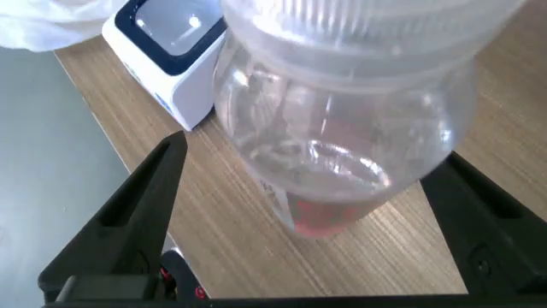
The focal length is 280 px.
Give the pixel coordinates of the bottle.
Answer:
(343, 128)

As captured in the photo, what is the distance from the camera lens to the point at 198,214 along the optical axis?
22.0 cm

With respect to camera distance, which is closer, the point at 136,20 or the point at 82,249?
the point at 82,249

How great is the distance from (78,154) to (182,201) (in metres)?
1.129

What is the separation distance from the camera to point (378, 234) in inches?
8.04

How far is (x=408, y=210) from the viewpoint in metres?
0.209

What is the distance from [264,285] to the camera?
7.74 inches

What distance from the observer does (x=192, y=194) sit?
8.90 inches

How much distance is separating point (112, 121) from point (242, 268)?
18.0 cm

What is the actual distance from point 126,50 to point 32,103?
1354 millimetres

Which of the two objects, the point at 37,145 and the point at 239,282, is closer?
the point at 239,282

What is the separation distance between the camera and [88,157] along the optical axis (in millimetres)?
1101

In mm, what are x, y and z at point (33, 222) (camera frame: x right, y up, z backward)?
(-876, -253, -1020)

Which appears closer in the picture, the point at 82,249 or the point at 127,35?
the point at 82,249

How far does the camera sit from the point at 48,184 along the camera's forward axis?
106.6 cm

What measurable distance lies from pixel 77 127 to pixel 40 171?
21.6cm

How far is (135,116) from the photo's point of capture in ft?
0.851

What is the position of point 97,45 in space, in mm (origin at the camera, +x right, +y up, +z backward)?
(-187, 115, -296)

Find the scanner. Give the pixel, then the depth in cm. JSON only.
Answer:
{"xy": [171, 51], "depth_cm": 20.6}
